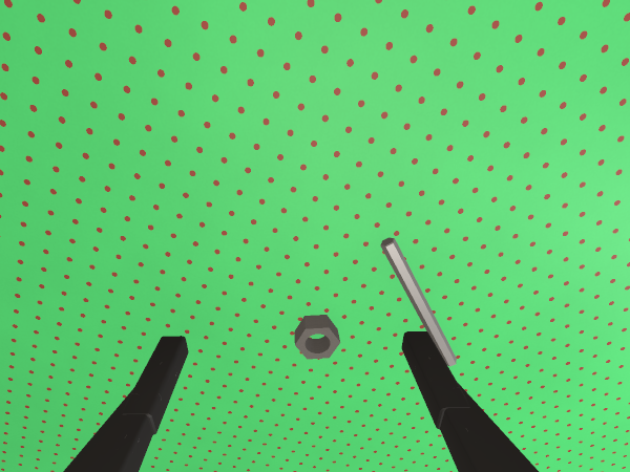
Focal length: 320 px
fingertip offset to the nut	right: 0.009 m, down: 0.005 m, forward: 0.004 m
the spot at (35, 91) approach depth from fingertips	0.007 m
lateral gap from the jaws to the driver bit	right: 0.048 m
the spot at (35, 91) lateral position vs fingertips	left: 0.078 m
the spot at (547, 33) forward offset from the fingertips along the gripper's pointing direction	0.008 m
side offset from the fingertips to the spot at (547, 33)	right: 0.072 m
